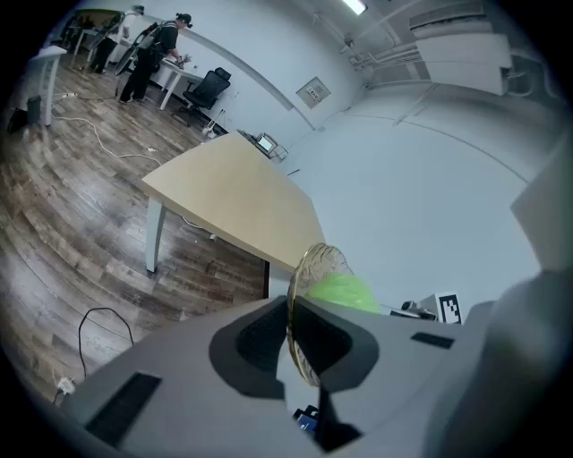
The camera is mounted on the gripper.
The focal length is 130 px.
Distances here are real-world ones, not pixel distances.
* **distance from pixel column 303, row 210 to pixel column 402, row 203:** 73.1 centimetres.
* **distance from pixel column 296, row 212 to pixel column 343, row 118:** 243.6 centimetres.
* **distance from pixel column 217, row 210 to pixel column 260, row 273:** 109.1 centimetres.
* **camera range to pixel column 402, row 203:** 75.9 centimetres.
